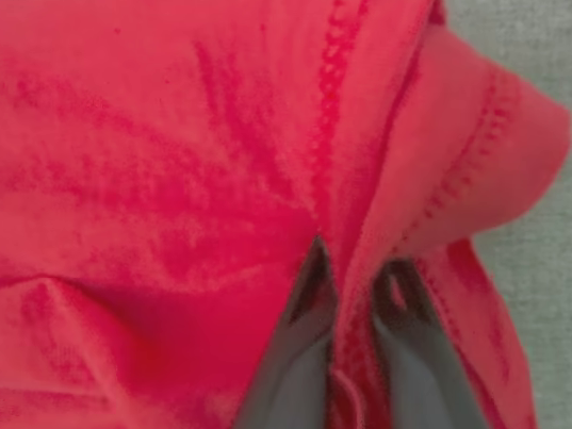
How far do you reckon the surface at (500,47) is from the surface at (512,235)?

~50 mm

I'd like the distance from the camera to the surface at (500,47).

~128 mm

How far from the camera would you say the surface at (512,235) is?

~136 mm

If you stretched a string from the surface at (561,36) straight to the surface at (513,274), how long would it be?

~64 mm

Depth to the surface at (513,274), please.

~138 mm

